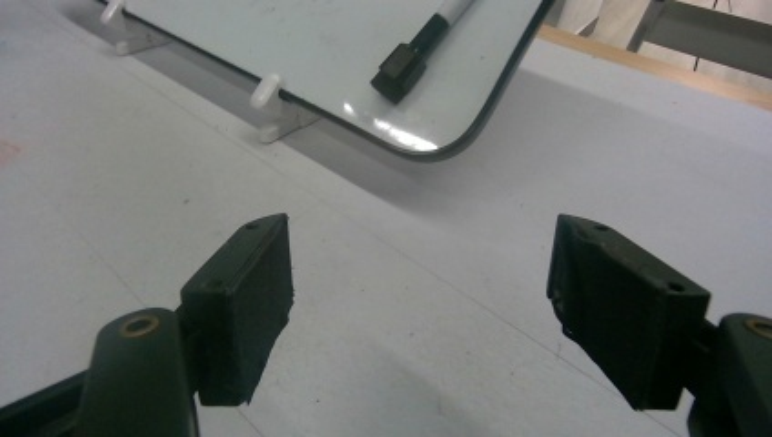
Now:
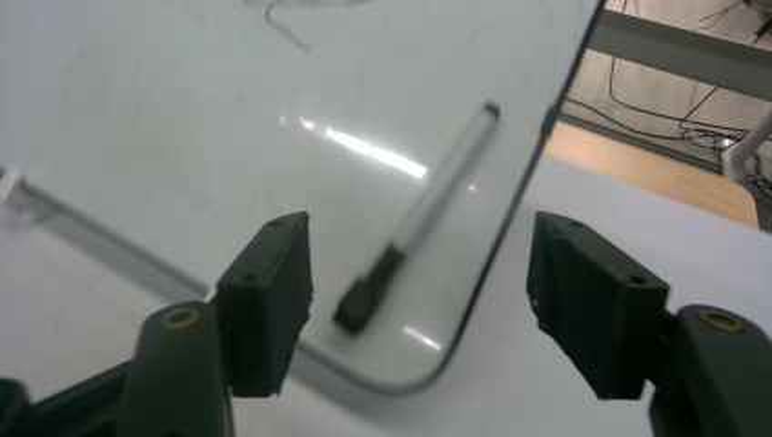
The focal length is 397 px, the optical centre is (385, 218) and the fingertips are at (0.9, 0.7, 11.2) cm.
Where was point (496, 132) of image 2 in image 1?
out of view
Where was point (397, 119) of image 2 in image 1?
out of view
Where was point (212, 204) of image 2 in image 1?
[277, 11]
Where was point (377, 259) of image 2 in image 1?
[423, 24]
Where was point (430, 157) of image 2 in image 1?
out of view
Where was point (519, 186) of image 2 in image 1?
out of view
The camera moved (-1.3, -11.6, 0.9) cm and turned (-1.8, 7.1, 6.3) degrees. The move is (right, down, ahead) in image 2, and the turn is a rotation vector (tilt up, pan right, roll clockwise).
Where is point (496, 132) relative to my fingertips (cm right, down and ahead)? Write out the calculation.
In image 1: out of view, so can't triangulate
Depth by eye ≈ 18.0 cm
Right of the camera = (x − centre x) × depth / focal length = (496 − 385) × 18.0 / 397 = 5.0 cm
Down from the camera = (y − centre y) × depth / focal length = (132 − 218) × 18.0 / 397 = -3.9 cm
From the fingertips = (right, down, depth) − fingertips = (5.0, -3.9, 18.0) − (0.9, 0.7, 11.2) = (4.1, -4.6, 6.8) cm
Would closing now pinch that exact spot? no
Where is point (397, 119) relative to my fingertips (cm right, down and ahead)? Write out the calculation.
In image 1: out of view, so can't triangulate
Depth by eye ≈ 19.2 cm
Right of the camera = (x − centre x) × depth / focal length = (397 − 385) × 19.2 / 397 = 0.6 cm
Down from the camera = (y − centre y) × depth / focal length = (119 − 218) × 19.2 / 397 = -4.8 cm
From the fingertips = (right, down, depth) − fingertips = (0.6, -4.8, 19.2) − (0.9, 0.7, 11.2) = (-0.3, -5.5, 8.0) cm
Would closing now pinch that exact spot? no
